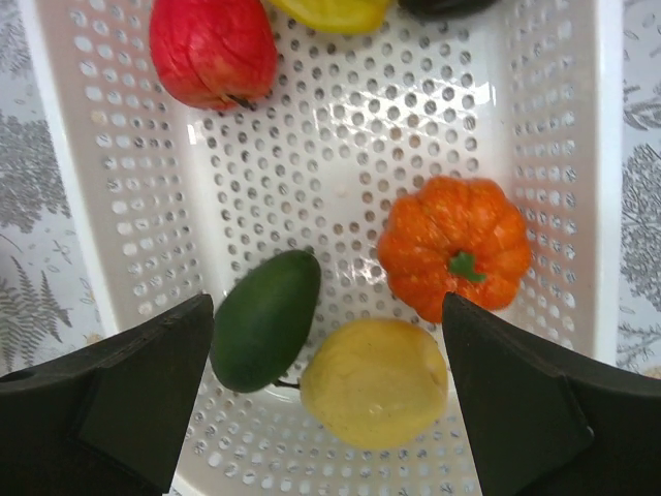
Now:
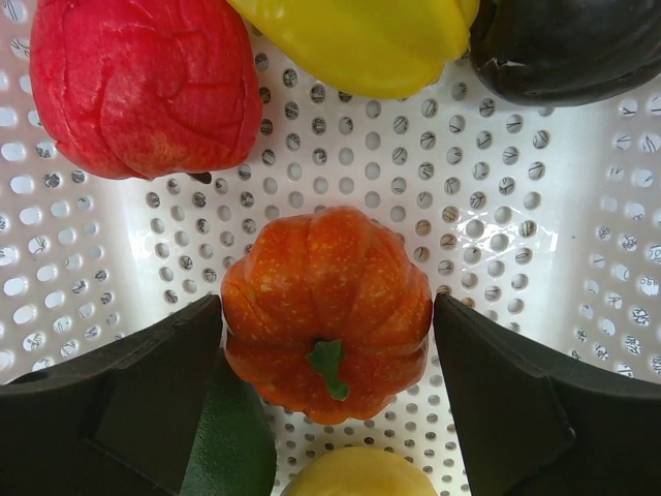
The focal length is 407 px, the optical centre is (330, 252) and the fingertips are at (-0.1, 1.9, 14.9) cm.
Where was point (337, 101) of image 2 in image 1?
[326, 55]
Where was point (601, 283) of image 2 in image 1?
[522, 144]
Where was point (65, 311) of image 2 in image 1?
[158, 211]
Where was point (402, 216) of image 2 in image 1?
[380, 128]
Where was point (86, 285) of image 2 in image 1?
[170, 199]
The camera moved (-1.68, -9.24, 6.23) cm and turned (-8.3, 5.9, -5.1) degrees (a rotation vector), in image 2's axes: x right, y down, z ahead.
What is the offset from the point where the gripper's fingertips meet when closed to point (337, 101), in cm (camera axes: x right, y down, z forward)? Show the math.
Match in image 1: (326, 55)
Lens distortion: small
With the camera's turn undone = (326, 55) rotated by (8.3, -5.9, 5.1) degrees = (304, -26)
Disparity in y = -26 − 101 = -127 px
Pixels from centre = -26 − 252 = -278 px
Depth = (focal length × move down − pixels from centre × move ahead) / disparity = (407 × (-9.24) − (-278) × 6.23) / (-127) = (-3760.68 − (-1731.94)) / (-127) = -2028.74 / (-127) = 16.0 cm
Right of the camera = (x − centre x) × depth / focal length = (337 − 330) × 16.0 / 407 = 0.3 cm
Down from the camera = (y − centre y) × depth / focal length = (101 − 252) × 16.0 / 407 = -5.9 cm
From the fingertips = (right, down, depth) − fingertips = (0.3, -5.9, 16.0) − (-0.1, 1.9, 14.9) = (0.4, -7.8, 1.1) cm
Between the fingers? no
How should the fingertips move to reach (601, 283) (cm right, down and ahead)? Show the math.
Match in image 1: (522, 144)
Lens distortion: small
With the camera's turn undone = (522, 144) rotated by (8.3, -5.9, 5.1) degrees = (492, 100)
Disparity in y = 100 − 283 = -183 px
Pixels from centre = 100 − 252 = -152 px
Depth = (focal length × move down − pixels from centre × move ahead) / disparity = (407 × (-9.24) − (-152) × 6.23) / (-183) = (-3760.68 − (-946.96)) / (-183) = -2813.72 / (-183) = 15.4 cm
Right of the camera = (x − centre x) × depth / focal length = (601 − 330) × 15.4 / 407 = 10.3 cm
Down from the camera = (y − centre y) × depth / focal length = (283 − 252) × 15.4 / 407 = 1.2 cm
From the fingertips = (right, down, depth) − fingertips = (10.3, 1.2, 15.4) − (-0.1, 1.9, 14.9) = (10.4, -0.7, 0.5) cm
Between the fingers? no
